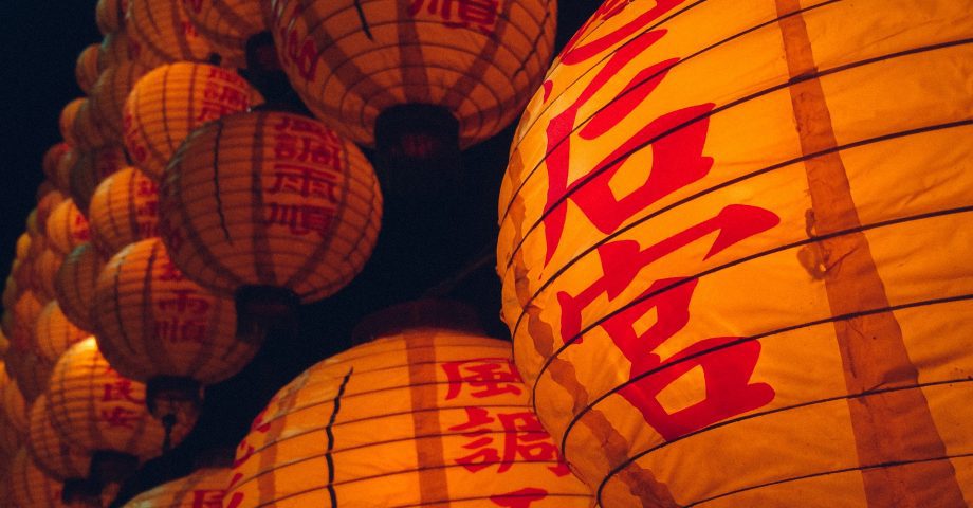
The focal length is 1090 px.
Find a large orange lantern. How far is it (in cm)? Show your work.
Pixel: (269, 209)
Edge pixels: (161, 198), (379, 219)
Span in pixels = sqrt((379 - 161)^2 + (219 - 198)^2) = 219 px
Actual span: about 35.0 cm
Distance = focal length * actual span / span in pixels = 1090 * 35.0 / 219 = 174.2 cm
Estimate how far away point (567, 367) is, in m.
0.95
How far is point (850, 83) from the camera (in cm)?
86.1
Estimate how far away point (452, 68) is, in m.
1.46
